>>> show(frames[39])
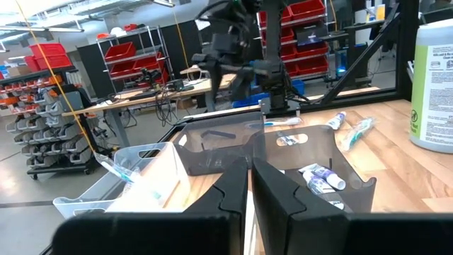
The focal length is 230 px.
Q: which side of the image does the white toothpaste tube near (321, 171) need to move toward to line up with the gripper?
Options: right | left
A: left
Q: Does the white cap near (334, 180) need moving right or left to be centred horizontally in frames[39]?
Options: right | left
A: left
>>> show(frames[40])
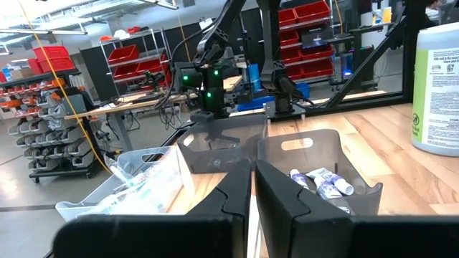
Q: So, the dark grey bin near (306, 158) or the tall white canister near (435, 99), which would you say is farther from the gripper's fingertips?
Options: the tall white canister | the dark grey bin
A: the tall white canister
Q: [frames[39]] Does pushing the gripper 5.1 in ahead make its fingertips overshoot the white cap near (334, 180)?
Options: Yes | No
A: No
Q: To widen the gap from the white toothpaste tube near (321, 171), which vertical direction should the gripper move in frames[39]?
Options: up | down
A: up
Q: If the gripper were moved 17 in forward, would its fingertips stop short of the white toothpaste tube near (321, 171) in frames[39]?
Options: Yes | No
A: No
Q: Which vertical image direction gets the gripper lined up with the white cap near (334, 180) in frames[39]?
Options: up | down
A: down
